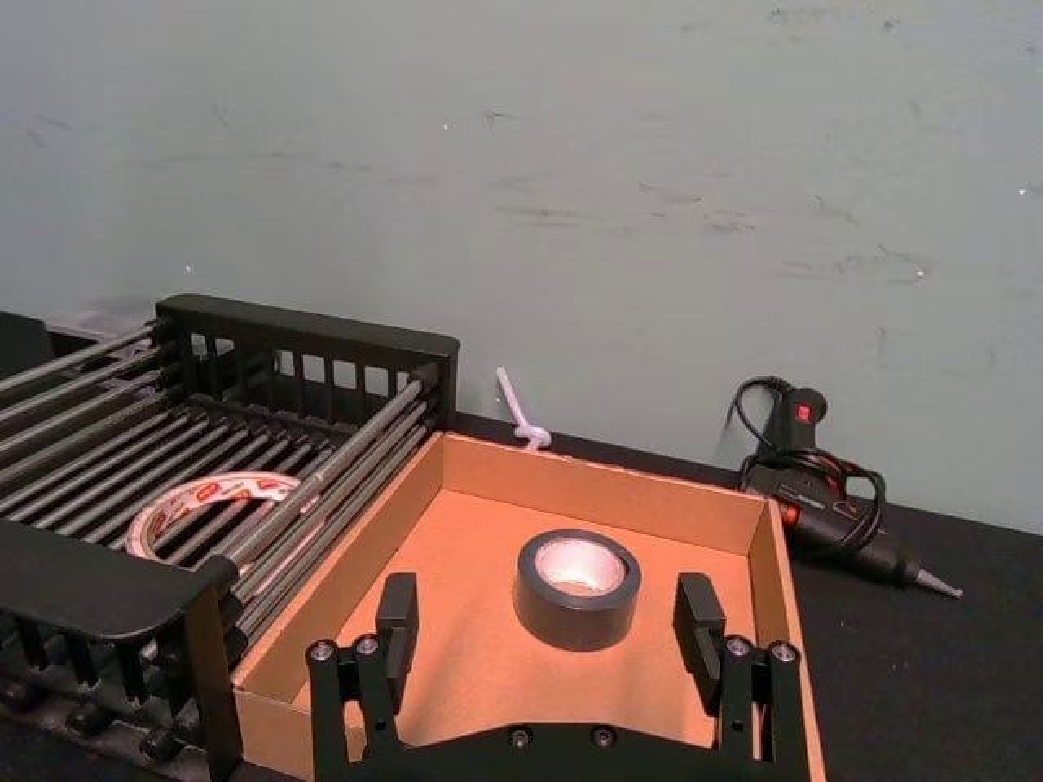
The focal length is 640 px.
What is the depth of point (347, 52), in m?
0.438
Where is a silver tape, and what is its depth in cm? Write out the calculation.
Location: (569, 619)
Opposite edges: (517, 575), (634, 605)
Size in pixels = √((634 - 517)² + (605 - 575)²) = 121 px
Actual size ≈ 5.4 cm
Depth = focal length × actual size / size in pixels = 640 × 5.4 / 121 = 28.6 cm
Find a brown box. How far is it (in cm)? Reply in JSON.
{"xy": [473, 571], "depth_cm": 33.8}
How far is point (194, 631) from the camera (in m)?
0.194
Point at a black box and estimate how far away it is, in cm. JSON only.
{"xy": [308, 323], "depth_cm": 41.3}
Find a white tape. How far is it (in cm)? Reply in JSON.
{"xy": [196, 491], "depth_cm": 34.5}
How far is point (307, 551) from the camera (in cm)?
27.4
